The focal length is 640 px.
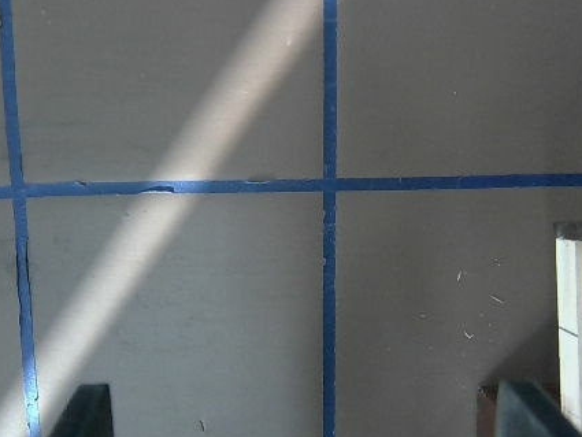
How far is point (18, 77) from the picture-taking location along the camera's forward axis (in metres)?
0.464

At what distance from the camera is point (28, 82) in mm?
465

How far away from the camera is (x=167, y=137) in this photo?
1.554 feet

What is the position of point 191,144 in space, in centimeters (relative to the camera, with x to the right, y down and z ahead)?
(-7.5, -5.5, 47.5)

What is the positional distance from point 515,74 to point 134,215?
11.82 inches

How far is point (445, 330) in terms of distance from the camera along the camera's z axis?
500mm

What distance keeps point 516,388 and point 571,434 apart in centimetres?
2.0

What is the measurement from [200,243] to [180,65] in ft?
0.435

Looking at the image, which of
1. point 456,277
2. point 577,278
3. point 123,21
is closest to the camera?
point 577,278

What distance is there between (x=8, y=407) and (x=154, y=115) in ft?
0.847

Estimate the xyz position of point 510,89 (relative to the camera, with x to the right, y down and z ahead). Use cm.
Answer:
(16.0, -9.4, 48.0)

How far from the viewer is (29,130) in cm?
46.9

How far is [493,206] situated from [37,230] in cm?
34.5

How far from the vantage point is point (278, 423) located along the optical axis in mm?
503

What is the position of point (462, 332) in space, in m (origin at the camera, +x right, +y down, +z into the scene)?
(0.132, 0.088, 0.500)

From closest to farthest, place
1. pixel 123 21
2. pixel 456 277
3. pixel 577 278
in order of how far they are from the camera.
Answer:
pixel 577 278 → pixel 123 21 → pixel 456 277

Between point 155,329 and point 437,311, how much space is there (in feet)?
0.717

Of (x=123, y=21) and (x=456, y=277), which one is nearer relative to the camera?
(x=123, y=21)

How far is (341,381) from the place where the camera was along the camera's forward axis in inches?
19.73

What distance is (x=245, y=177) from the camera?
47.9 cm

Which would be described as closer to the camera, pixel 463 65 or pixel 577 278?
pixel 577 278

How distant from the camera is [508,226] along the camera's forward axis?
49.2cm
